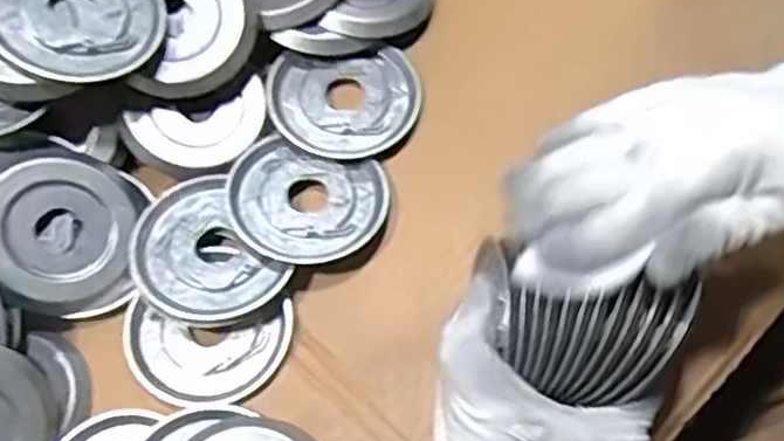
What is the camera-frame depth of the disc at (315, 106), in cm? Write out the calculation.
Edge pixels: (267, 103), (422, 103)
Physical size across the view ≈ 9.0 cm
Size in pixels = 422 − 267 = 155 px
Focal length ≈ 770 px
Depth = focal length × physical size ÷ size in pixels = 770 × 9.0 ÷ 155 = 44.7 cm
